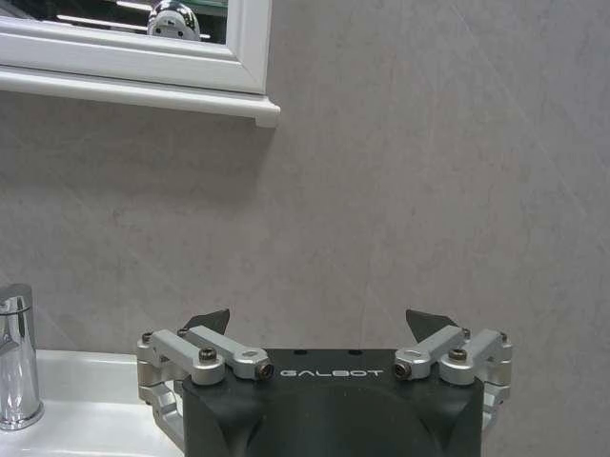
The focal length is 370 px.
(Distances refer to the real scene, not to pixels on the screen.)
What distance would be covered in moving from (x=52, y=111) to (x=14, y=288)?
0.243 m

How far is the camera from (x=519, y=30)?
1.760 feet

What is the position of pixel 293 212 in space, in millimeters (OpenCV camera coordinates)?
(-10, -27, 567)

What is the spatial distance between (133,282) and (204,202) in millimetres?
163

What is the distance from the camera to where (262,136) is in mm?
542

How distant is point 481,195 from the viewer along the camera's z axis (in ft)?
1.921

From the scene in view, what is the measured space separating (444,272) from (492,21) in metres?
0.381

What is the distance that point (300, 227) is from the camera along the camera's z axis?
572 mm

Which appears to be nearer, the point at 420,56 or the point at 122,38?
the point at 122,38

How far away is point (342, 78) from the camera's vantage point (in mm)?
535

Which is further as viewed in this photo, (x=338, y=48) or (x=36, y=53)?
(x=338, y=48)

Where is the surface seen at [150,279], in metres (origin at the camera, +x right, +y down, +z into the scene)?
(-0.226, 0.074, 0.562)

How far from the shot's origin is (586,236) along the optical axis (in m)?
0.607

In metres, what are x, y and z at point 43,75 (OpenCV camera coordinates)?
(-0.280, -0.170, 0.403)

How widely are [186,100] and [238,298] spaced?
0.304 meters

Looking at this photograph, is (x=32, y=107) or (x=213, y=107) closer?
(x=213, y=107)

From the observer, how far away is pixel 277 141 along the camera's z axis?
545 mm

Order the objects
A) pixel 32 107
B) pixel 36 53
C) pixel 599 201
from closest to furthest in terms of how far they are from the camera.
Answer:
pixel 36 53, pixel 32 107, pixel 599 201

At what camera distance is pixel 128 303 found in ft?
1.850

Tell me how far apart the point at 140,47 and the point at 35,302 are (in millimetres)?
407

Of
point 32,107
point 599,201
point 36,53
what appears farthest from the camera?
point 599,201

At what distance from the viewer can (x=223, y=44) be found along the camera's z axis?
44.4 centimetres
